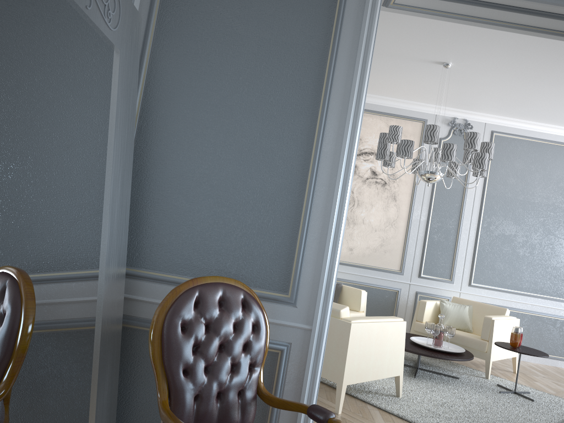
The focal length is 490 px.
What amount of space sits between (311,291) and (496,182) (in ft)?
14.5

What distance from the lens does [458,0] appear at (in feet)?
7.15

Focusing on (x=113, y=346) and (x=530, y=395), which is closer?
(x=113, y=346)

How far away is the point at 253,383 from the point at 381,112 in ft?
14.7

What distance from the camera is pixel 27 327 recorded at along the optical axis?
1220 millimetres

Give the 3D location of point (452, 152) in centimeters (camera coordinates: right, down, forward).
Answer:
(135, -40, 385)

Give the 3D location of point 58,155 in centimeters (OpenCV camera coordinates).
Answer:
(-61, -13, 134)

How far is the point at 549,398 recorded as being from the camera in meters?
4.10

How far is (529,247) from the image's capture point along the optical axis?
5.67 meters

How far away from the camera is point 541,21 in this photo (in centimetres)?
226

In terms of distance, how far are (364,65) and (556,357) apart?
200 inches

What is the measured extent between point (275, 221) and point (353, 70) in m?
0.72

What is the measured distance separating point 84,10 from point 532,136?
18.3ft

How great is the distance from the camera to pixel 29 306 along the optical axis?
122 cm

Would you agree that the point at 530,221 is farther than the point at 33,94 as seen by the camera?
Yes

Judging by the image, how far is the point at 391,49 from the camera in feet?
14.0

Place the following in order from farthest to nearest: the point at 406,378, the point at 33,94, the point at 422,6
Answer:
1. the point at 406,378
2. the point at 422,6
3. the point at 33,94

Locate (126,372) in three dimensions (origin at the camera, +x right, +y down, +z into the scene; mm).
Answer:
(-638, 695, 2002)

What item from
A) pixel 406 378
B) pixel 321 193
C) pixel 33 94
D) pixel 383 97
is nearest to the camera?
pixel 33 94

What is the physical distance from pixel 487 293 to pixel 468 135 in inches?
98.3

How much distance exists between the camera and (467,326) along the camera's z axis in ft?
16.3

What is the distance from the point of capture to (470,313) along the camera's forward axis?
5113 millimetres

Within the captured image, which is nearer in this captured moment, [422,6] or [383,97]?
[422,6]
